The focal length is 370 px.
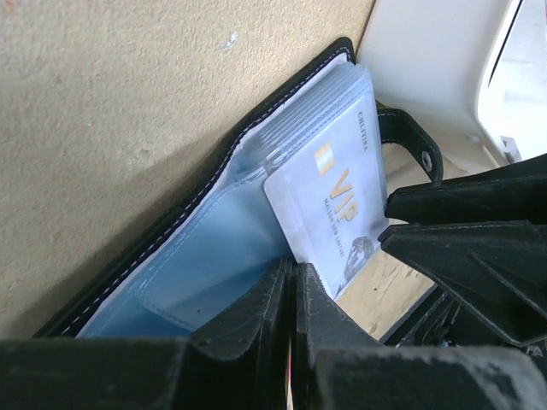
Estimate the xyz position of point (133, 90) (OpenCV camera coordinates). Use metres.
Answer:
(-0.036, -0.030, 0.099)

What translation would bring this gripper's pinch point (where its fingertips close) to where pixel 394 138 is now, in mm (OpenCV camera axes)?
(48, -56, 19)

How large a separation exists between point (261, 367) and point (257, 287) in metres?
0.042

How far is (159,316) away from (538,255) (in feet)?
0.464

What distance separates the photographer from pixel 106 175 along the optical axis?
0.102 meters

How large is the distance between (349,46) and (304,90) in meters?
0.033

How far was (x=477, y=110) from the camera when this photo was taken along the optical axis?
12.9 centimetres

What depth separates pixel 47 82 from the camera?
86mm

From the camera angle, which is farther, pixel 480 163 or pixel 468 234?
pixel 480 163

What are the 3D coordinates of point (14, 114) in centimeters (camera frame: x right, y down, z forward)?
(-5.5, -2.0, 8.5)

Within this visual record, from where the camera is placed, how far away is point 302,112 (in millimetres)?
129

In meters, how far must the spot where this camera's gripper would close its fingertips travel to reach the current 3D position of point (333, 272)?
0.026

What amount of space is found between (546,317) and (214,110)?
6.15 inches

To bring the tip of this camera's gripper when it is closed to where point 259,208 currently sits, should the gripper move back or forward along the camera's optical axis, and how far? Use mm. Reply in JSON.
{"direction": "back", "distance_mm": 25}

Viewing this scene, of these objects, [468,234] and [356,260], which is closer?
[468,234]

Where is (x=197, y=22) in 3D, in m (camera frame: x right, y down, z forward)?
(-0.021, -0.051, 0.105)

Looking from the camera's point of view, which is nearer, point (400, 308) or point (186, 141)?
point (186, 141)

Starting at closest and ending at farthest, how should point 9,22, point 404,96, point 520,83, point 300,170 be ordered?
point 9,22, point 300,170, point 404,96, point 520,83

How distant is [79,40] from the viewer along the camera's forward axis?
0.088 m

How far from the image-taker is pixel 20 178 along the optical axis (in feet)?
0.293

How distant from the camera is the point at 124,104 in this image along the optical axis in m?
0.099

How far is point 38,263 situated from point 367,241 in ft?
0.428

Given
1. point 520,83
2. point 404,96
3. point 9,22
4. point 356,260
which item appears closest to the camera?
point 9,22

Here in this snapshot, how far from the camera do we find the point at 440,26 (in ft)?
0.440

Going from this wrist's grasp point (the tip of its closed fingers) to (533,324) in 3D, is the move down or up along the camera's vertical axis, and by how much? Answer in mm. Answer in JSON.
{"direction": "down", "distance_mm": 28}

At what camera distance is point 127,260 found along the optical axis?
110 mm

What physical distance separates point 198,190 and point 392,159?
0.136 m
